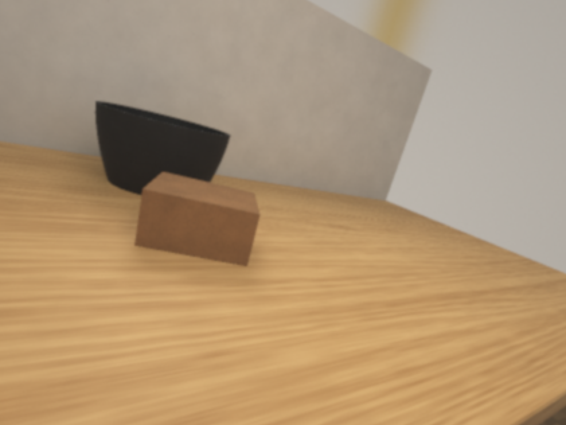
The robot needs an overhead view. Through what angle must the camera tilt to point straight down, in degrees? ~77°.
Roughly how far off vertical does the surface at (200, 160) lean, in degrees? ~12°.
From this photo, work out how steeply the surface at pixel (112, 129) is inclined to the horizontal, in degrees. ~80°.
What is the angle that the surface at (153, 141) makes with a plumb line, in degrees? ~9°.
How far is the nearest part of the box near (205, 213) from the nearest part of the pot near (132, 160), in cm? ~8.3 cm.
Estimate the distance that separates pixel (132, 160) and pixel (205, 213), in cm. ~24.7 cm.
